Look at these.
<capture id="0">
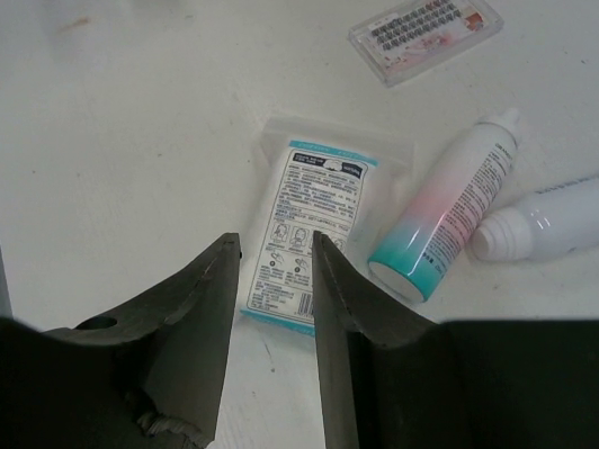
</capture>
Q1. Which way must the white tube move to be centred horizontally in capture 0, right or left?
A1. Left

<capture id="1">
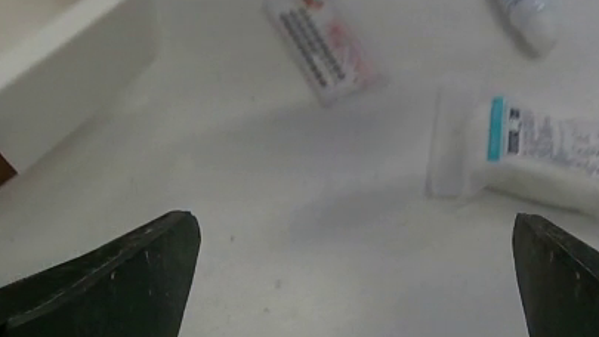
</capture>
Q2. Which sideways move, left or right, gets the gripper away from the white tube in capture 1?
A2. Left

